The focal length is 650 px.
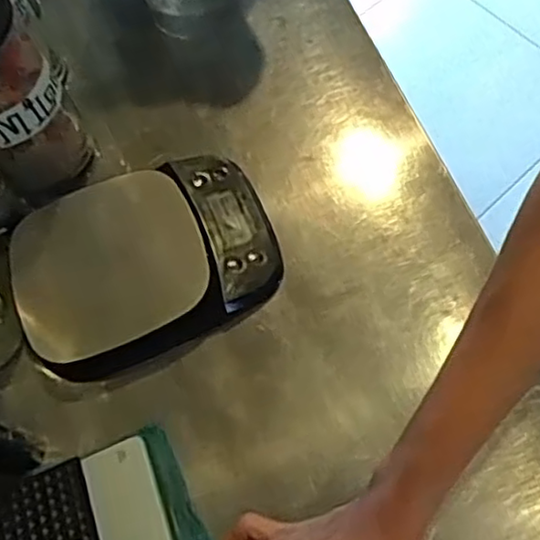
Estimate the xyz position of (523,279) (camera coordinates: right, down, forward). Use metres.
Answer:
(0.140, 0.006, 0.349)

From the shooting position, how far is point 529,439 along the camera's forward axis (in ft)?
1.595

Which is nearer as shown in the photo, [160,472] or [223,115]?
[160,472]

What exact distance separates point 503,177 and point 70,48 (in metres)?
1.035

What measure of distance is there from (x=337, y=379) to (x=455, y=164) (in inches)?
40.11

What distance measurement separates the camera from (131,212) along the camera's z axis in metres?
0.575

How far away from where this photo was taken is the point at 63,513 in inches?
19.24

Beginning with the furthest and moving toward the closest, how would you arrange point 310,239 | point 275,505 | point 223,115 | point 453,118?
point 453,118
point 223,115
point 310,239
point 275,505

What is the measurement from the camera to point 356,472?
1.641ft

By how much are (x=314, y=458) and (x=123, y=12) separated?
1.586ft

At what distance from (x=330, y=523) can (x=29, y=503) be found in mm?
209

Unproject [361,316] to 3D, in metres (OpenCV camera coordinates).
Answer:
(0.076, 0.037, 0.541)

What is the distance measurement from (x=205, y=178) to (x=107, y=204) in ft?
0.278

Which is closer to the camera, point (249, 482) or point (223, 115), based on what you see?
point (249, 482)

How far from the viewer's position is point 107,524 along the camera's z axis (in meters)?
0.487

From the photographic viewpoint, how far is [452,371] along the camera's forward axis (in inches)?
14.60

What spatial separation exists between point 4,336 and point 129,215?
0.435ft

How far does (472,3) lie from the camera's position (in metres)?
1.643

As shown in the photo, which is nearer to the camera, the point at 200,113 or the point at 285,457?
the point at 285,457

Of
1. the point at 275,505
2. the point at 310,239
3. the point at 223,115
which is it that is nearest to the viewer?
the point at 275,505

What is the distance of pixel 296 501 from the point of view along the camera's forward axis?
0.501 metres

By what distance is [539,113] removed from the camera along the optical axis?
1.439m

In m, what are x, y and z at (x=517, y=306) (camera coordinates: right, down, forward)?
(0.138, 0.021, 0.354)
